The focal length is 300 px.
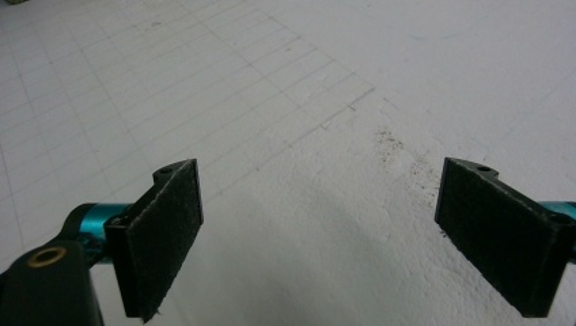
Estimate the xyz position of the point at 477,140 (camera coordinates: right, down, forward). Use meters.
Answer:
(0.106, -0.012, 0.164)

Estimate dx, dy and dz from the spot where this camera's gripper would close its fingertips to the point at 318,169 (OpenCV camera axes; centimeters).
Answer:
(0.8, -0.3, 4.9)

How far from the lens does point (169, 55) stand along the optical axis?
231 mm

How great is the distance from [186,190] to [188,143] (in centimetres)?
9.6

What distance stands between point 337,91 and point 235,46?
3.66 inches

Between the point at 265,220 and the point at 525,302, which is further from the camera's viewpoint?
the point at 265,220

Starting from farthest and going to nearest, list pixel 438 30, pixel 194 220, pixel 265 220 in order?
pixel 438 30 → pixel 265 220 → pixel 194 220

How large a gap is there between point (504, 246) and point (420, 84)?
5.65 inches

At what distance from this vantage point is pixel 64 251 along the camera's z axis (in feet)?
0.188

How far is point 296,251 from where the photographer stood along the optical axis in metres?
0.137

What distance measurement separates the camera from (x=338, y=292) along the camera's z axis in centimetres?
12.6

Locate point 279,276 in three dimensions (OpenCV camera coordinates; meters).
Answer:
(-0.004, 0.051, 0.131)

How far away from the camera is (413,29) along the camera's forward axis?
22.4 centimetres

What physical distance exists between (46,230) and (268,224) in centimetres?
11.7

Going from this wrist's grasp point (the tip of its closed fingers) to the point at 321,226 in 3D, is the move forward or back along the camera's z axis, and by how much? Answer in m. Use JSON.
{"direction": "forward", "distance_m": 0.031}

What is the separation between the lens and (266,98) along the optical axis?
195mm

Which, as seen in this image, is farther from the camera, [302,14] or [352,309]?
[302,14]

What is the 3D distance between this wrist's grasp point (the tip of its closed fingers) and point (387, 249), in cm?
5.4

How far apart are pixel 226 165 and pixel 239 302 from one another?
73 millimetres

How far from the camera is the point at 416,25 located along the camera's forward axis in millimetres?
227

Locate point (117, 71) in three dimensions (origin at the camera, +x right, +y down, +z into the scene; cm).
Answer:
(-13.1, -7.0, 22.5)

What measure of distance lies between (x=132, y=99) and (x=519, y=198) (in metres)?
0.219

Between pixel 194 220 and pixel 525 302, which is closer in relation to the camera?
pixel 525 302

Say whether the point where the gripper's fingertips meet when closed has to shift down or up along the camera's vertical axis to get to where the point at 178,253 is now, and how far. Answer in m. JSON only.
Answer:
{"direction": "down", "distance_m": 0.019}

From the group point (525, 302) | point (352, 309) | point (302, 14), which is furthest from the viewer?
point (302, 14)

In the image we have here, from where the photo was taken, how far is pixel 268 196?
0.506 feet

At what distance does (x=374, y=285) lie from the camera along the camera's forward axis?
0.126m
